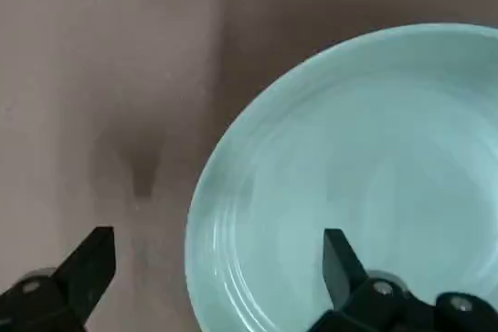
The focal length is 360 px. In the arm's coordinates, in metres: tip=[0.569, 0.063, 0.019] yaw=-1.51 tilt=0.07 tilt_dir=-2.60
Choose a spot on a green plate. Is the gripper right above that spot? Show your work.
Green plate: at (386, 187)
Where the gripper would land: (221, 224)
Offset right in the image: about 0.079 m
Offset up in the image: about 0.015 m
Image right, in the arm's axes = (cos(yaw), sin(yaw)) = (cos(-1.51), sin(-1.51)) = (0.061, -0.998)
Image up, in the arm's axes = (-sin(yaw), cos(yaw)) = (0.998, 0.061)
Move = offset right * image right + offset up * image up = 0.079 * (0.061, -0.998) + 0.015 * (0.998, 0.061) = (0.020, -0.078) m
Target = tip + move = (0.569, 0.063) + (0.020, -0.078) = (0.589, -0.015) m
Distance to move = sqrt(0.020^2 + (-0.078)^2) = 0.081 m
Lined up (within 0.02 m)? 0.081 >= 0.02, so no
